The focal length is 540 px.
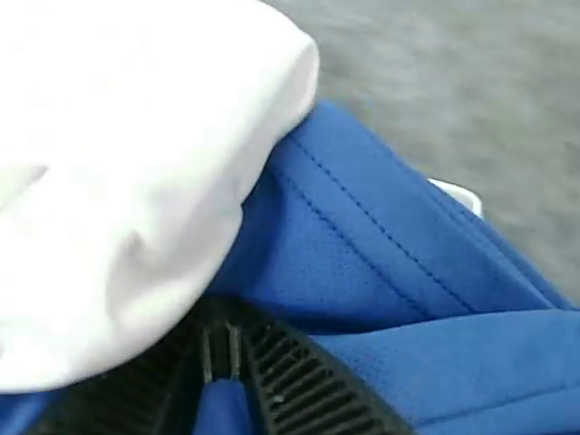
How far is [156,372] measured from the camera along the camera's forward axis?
0.322ft

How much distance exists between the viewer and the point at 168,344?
10.6cm

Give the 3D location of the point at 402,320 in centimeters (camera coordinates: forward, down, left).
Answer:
(12.0, 2.2, -2.4)

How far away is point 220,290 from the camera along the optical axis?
122 mm

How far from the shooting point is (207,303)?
11.9 cm

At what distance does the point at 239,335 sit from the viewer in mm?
111

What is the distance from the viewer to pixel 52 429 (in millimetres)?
82

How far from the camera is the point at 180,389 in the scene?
97 millimetres

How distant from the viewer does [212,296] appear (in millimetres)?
121

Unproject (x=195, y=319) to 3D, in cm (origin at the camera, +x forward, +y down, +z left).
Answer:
(11.5, 2.2, 2.0)

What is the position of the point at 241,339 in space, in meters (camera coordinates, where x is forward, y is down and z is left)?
(0.110, 0.025, 0.010)

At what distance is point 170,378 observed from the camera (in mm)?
97
